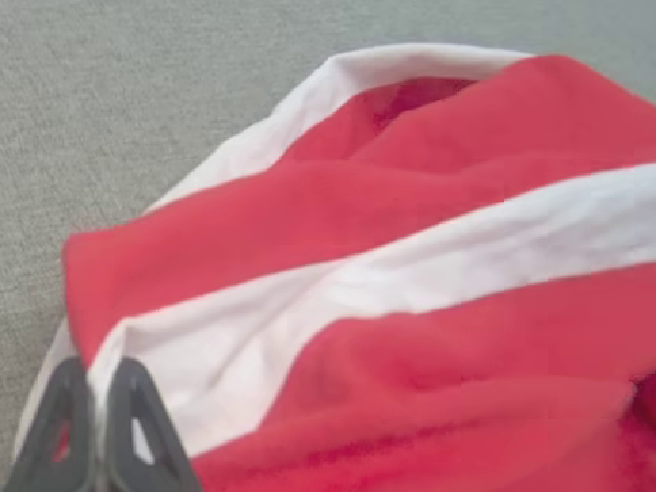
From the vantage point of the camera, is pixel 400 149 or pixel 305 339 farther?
pixel 400 149

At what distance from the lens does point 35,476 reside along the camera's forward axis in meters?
0.072

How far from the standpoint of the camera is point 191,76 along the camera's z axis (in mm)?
229

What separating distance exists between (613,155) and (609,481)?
3.43 inches

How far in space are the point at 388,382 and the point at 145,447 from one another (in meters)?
0.063

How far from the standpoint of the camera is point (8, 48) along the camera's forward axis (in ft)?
0.656

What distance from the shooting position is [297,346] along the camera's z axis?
133 millimetres

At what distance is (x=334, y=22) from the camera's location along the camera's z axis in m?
0.294

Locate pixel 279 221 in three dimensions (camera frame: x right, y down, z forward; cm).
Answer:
(-1.0, -0.5, 15.1)

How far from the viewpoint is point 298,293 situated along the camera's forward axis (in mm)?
142

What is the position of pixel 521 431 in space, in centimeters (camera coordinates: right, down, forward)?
(3.8, 3.8, 14.7)

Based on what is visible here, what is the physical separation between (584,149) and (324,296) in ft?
0.354

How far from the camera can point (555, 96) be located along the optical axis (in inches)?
8.87

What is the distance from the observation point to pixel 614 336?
0.585ft

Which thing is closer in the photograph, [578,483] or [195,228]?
[195,228]

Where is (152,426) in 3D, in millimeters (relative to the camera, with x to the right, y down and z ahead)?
(-22, 24, 85)

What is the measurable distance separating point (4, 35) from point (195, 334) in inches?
5.45

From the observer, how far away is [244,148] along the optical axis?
0.195 meters

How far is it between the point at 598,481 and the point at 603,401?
3.3cm

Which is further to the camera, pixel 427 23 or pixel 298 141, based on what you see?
pixel 427 23

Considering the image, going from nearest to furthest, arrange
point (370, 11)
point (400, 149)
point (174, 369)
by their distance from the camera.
point (174, 369) < point (400, 149) < point (370, 11)

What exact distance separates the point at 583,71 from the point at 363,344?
5.43 inches

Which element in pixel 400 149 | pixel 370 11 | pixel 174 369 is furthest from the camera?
pixel 370 11
